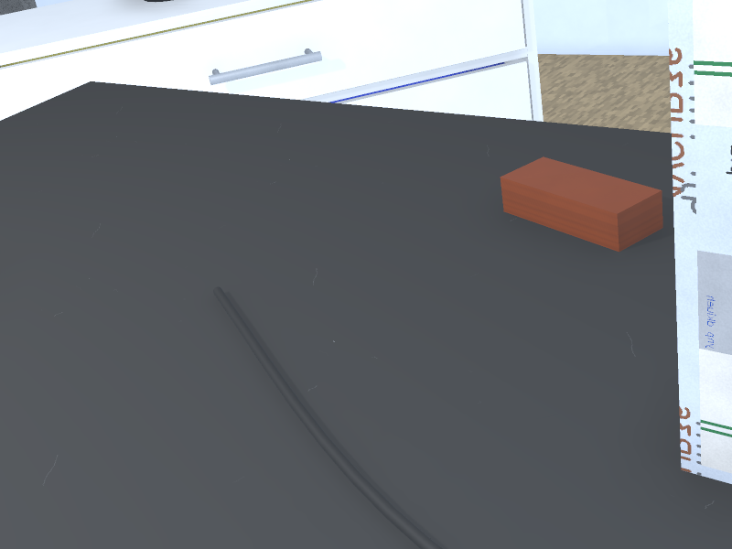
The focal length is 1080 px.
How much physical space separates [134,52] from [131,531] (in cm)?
87.4

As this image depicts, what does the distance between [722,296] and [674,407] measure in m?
0.10

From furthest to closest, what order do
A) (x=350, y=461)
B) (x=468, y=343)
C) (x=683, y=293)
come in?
(x=468, y=343) → (x=350, y=461) → (x=683, y=293)

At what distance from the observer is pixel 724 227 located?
367 mm

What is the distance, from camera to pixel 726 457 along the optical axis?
41.1 cm

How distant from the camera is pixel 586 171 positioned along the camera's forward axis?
644mm

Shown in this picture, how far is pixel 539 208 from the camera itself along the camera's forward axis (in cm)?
63.9

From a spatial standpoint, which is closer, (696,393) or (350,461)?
(696,393)

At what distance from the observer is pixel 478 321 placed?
0.56m

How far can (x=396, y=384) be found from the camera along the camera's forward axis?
1.690 feet

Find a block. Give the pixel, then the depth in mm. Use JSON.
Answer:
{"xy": [583, 203], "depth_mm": 606}

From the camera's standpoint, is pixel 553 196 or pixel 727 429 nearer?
pixel 727 429

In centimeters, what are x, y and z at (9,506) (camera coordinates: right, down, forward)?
(-15.7, 10.2, 47.7)

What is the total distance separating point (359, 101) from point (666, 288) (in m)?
0.81

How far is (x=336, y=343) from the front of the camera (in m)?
0.56

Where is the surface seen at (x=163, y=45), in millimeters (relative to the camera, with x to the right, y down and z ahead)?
(-231, -261, 1232)

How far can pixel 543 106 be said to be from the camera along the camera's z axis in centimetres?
266.8

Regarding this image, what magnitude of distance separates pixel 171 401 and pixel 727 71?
1.022ft
